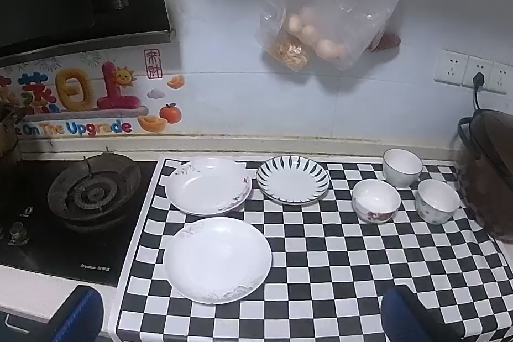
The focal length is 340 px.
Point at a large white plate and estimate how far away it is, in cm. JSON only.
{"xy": [218, 259], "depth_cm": 66.7}
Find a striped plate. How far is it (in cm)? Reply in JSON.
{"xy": [292, 179], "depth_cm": 84.7}
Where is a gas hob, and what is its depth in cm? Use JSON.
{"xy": [89, 197], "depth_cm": 78.1}
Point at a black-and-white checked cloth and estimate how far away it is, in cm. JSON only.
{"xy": [322, 283], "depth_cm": 61.5}
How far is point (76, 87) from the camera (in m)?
0.850
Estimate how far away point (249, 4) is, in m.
0.683
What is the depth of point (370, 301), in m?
0.577
